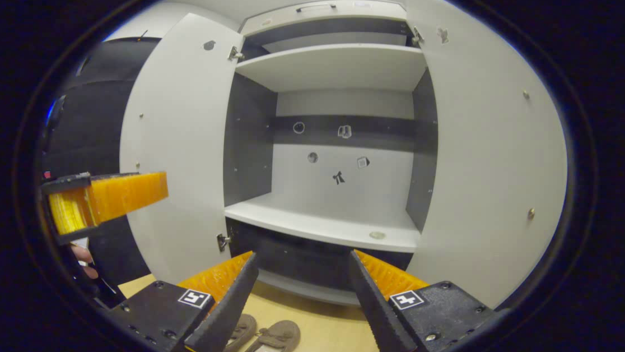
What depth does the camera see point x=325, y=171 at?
23.9 in
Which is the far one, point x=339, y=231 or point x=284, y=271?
Point x=284, y=271
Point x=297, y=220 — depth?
15.6 in
